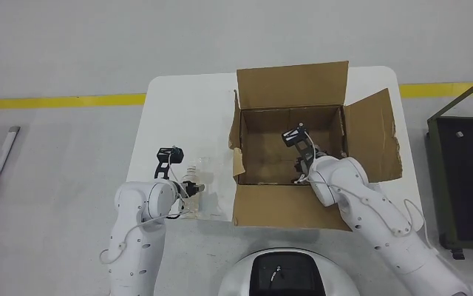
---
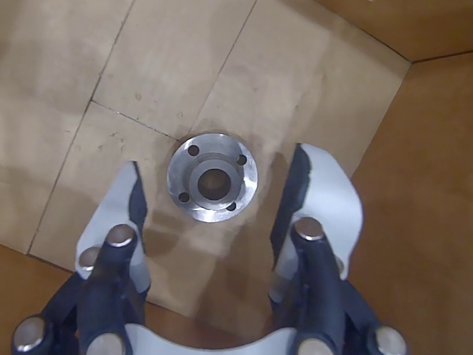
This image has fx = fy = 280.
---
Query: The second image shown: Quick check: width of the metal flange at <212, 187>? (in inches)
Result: 2.2
